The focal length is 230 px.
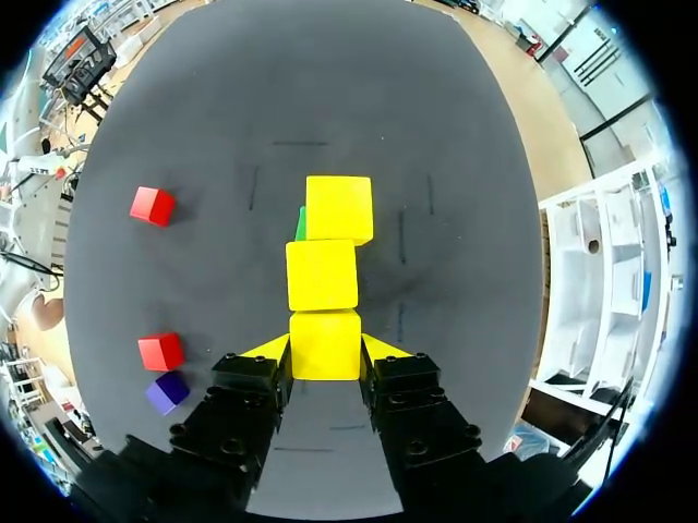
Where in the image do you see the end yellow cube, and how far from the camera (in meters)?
[324, 331], 0.089 meters

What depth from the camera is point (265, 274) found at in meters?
0.18

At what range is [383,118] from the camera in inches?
7.93

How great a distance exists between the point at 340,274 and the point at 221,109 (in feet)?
0.76

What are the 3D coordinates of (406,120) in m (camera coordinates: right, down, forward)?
(0.074, -0.140, 0.203)

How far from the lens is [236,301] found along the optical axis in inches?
6.94

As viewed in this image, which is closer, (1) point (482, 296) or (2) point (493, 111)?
(1) point (482, 296)

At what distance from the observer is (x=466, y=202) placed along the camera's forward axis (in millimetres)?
197

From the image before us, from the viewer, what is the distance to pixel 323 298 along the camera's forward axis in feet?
0.31

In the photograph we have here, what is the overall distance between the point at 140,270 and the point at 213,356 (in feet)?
0.38

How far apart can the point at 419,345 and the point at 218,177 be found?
236 millimetres

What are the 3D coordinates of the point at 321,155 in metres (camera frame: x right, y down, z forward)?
(-0.012, -0.089, 0.194)

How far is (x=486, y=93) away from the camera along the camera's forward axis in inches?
8.65

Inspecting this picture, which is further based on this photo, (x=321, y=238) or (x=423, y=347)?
(x=423, y=347)

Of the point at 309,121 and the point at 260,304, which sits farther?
the point at 309,121

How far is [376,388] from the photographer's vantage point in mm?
68

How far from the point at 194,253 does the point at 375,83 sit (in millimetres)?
260

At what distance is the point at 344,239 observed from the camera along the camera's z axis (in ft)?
0.33
